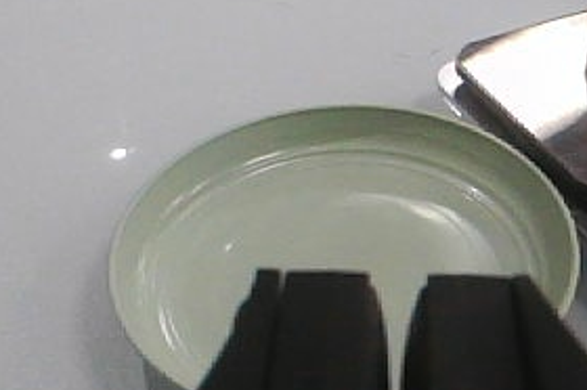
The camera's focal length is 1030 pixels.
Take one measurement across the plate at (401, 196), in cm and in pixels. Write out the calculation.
Real size ≈ 19.5 cm
Edges: (115, 239), (577, 263)
Size in the image = √((577 − 115)² + (263 − 239)²) = 463 px
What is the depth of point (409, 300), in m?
0.44
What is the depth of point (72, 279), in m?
0.46
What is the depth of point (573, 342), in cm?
9.8
